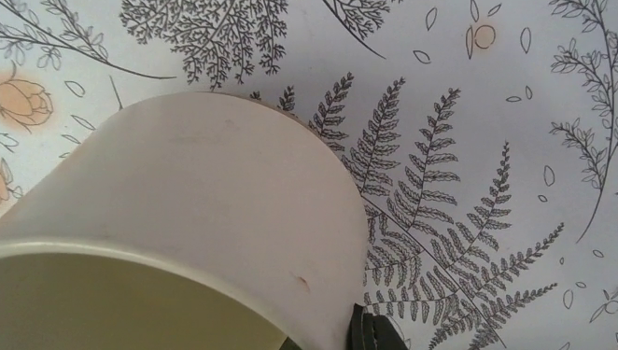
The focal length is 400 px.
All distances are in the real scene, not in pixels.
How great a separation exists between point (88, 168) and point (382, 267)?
0.378 feet

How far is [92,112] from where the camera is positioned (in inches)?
5.86

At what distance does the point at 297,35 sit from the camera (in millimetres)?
137

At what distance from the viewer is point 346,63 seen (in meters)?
0.139

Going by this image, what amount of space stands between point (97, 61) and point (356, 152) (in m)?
0.095

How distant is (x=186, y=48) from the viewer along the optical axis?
0.461ft

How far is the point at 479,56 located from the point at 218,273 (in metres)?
0.116

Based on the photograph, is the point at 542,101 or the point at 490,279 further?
the point at 490,279

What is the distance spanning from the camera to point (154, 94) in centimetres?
14.6

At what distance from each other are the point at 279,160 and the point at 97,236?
4.4 centimetres

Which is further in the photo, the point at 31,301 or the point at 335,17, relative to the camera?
the point at 335,17

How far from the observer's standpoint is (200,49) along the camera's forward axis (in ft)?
0.460

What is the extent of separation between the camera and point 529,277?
16.1cm

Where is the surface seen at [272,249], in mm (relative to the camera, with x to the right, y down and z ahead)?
(-7, 14, 76)

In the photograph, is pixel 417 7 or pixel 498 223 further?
pixel 498 223

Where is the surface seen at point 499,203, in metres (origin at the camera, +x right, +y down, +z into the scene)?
(0.075, 0.011, 0.151)

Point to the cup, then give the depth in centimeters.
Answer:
[172,249], 6.6 centimeters

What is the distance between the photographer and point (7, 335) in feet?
0.323
